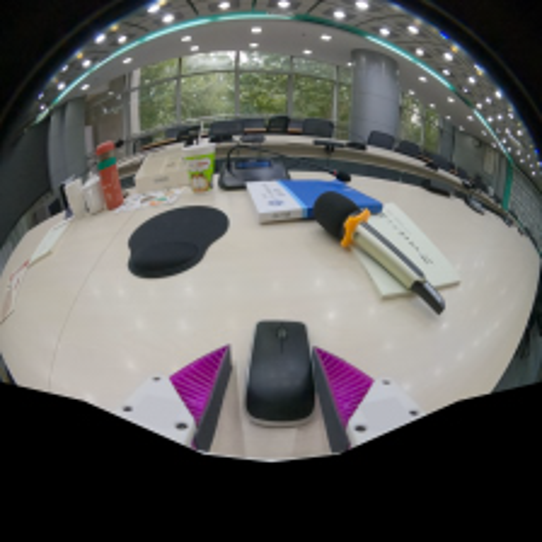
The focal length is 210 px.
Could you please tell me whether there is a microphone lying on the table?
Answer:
Yes, there is.
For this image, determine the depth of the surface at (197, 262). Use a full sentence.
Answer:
In camera coordinates, the surface at (197, 262) has a depth of 30.5cm.
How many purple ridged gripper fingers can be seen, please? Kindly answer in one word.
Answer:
Two
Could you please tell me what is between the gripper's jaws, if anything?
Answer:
A black computer mouse
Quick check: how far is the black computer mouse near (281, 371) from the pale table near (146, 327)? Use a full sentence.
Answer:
As the crow flies, the black computer mouse near (281, 371) to the pale table near (146, 327) is 16.8cm.
